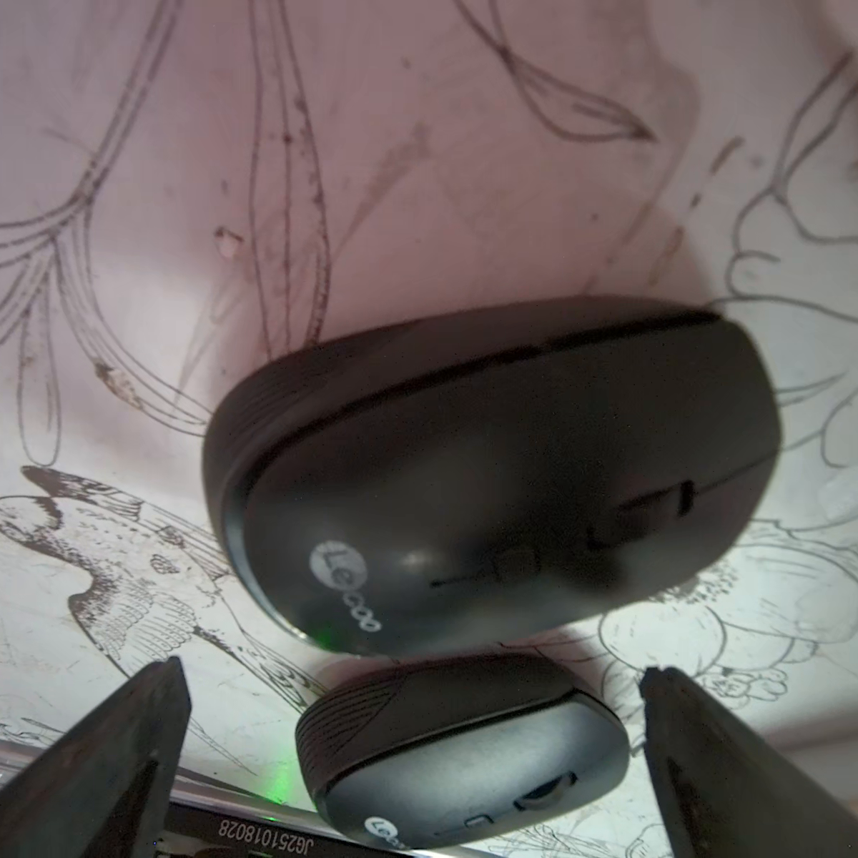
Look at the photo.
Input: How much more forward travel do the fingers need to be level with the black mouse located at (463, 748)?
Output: Something like 13 mm.
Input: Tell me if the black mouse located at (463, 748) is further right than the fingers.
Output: yes
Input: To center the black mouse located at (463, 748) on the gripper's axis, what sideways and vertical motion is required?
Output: Shift 12 mm to the right and 39 mm down.
